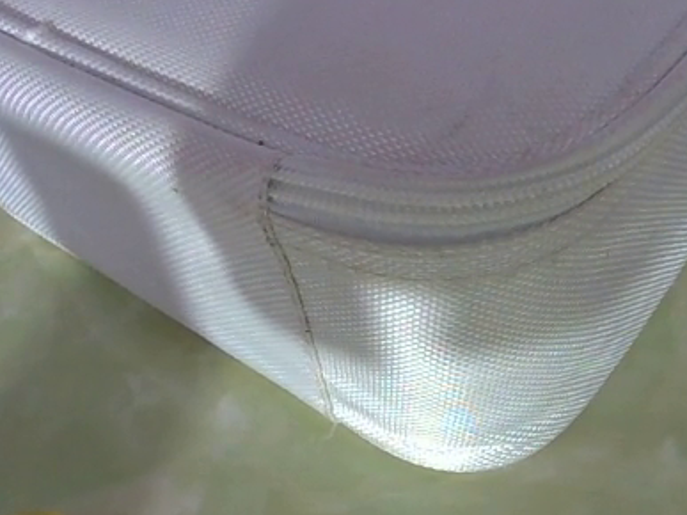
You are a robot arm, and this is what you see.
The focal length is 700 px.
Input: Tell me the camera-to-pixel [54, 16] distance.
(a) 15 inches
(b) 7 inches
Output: (b) 7 inches
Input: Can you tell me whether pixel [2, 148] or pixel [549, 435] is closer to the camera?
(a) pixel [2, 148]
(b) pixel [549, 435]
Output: (b) pixel [549, 435]
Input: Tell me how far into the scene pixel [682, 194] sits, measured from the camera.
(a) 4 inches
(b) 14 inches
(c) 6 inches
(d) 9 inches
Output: (c) 6 inches
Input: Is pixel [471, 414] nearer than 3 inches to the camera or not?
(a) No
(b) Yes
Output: (a) No
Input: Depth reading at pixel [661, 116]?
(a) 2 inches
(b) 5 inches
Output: (b) 5 inches
